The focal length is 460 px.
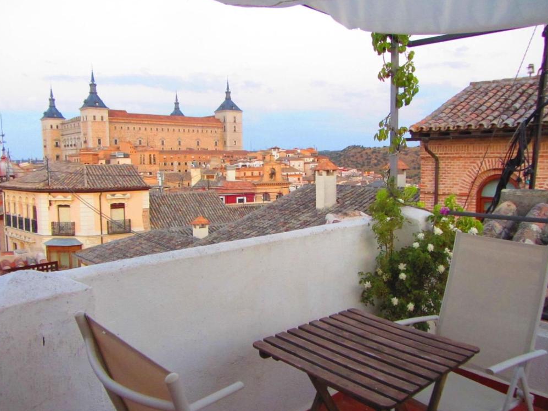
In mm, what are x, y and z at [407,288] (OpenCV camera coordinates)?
(864, 539, 2991)

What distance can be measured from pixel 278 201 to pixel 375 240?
13115mm

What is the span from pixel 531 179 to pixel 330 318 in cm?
248

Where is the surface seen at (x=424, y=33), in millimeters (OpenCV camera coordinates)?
(760, -866, 2336)

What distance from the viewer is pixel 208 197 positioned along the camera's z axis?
30.7 metres

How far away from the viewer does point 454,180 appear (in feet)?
34.8

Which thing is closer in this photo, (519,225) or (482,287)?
(482,287)

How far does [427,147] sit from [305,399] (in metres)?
9.10

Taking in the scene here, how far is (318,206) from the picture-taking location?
1420 cm

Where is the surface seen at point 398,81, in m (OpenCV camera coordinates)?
(0.85, -0.85, 3.17)

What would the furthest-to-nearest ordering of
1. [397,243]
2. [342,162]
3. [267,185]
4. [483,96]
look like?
1. [342,162]
2. [267,185]
3. [483,96]
4. [397,243]

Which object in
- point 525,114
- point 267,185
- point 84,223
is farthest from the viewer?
point 267,185

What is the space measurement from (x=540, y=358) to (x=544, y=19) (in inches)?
69.1

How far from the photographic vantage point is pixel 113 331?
1.78 metres

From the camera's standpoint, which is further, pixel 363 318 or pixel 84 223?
pixel 84 223

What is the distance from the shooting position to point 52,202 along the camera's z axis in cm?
2722

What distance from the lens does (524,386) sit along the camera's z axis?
6.29 ft

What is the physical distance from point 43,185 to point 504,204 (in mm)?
28189

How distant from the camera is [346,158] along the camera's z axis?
199 ft

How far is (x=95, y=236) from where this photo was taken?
2766cm

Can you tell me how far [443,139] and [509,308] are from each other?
353 inches

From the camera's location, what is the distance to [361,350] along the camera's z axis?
181cm

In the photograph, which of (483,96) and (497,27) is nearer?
(497,27)
